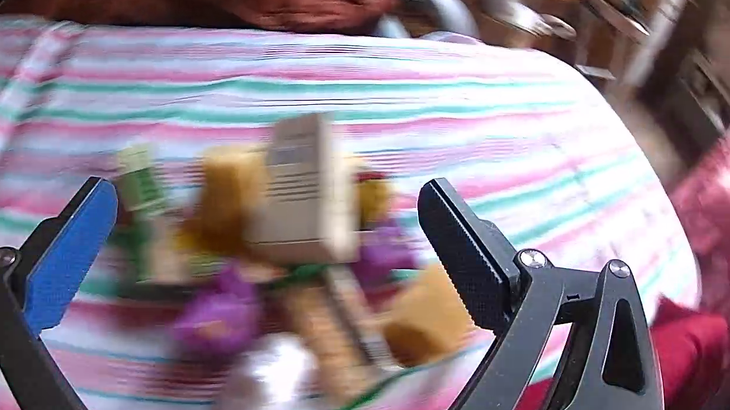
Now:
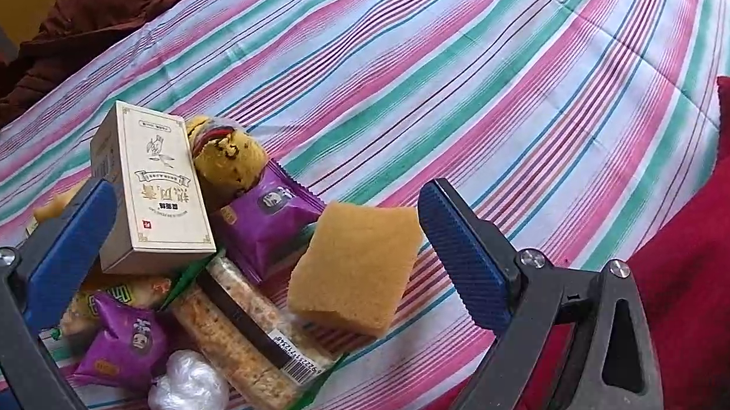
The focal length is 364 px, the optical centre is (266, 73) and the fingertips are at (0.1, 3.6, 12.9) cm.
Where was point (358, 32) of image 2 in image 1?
[467, 150]
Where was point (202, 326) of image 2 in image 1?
[309, 316]
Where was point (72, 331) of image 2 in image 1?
[165, 283]
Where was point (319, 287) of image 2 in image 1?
[422, 311]
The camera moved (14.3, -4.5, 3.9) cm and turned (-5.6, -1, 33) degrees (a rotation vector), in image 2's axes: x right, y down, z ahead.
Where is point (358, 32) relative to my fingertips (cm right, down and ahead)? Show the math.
Match in image 1: (467, 150)
Lens distortion: too large to triangulate
Depth ≈ 30.1 cm
Right of the camera ≈ 7.8 cm
Down from the camera ≈ -3.6 cm
Offset = (right, down, depth) − fingertips = (7.8, -3.6, 30.1) − (0.1, 3.6, 12.9) = (7.7, -7.2, 17.2) cm
Between the fingers? no
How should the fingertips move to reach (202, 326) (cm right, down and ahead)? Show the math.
Match in image 1: (309, 316)
Lens distortion: too large to triangulate
Depth ≈ 16.4 cm
Right of the camera ≈ -3.6 cm
Down from the camera ≈ 14.0 cm
Offset = (right, down, depth) − fingertips = (-3.6, 14.0, 16.4) − (0.1, 3.6, 12.9) = (-3.7, 10.4, 3.5) cm
Between the fingers? no
